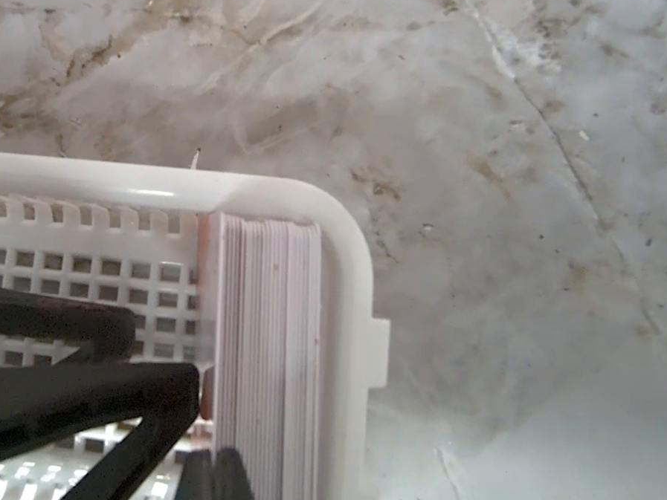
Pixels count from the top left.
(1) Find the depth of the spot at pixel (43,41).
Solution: In this image, the depth of the spot at pixel (43,41) is roughly 14.6 cm.
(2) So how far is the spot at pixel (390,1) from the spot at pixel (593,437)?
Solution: distance from the spot at pixel (390,1) to the spot at pixel (593,437) is roughly 13.6 cm
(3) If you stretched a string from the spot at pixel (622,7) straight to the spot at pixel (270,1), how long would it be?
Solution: The direct distance between the spot at pixel (622,7) and the spot at pixel (270,1) works out to 10.7 cm.
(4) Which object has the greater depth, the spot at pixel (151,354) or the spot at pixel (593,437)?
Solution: Of the spot at pixel (151,354) and the spot at pixel (593,437), the one with the larger depth is the spot at pixel (593,437).
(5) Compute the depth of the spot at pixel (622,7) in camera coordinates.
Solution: In camera coordinates, the spot at pixel (622,7) has a depth of 17.2 cm.
